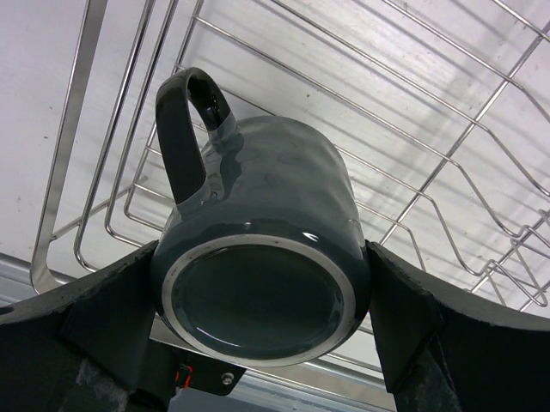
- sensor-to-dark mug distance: 11.5cm
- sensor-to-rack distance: 29.4cm
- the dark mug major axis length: 11.7cm
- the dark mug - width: 7.0cm
